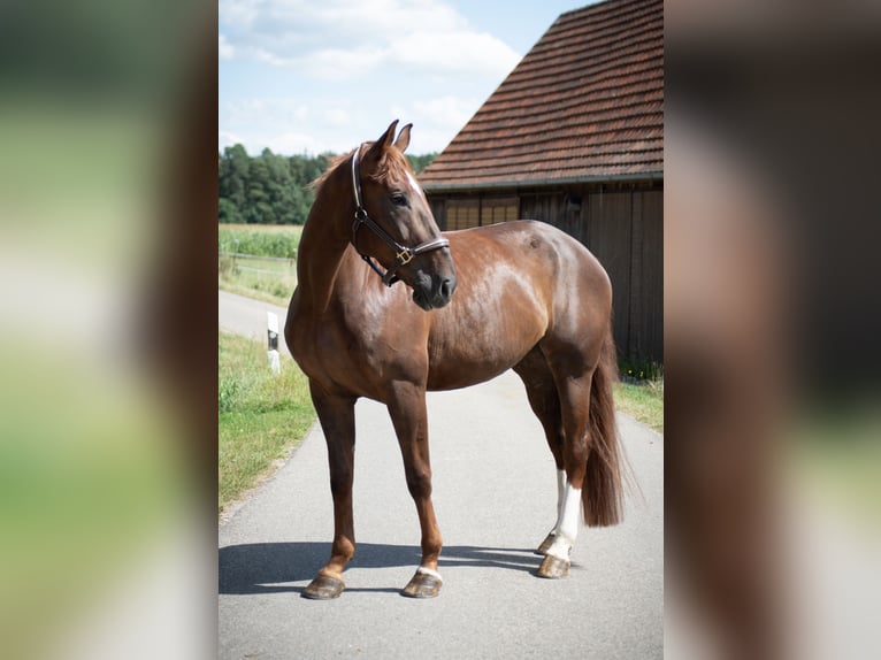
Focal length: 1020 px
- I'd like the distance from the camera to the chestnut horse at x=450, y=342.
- 4749 mm
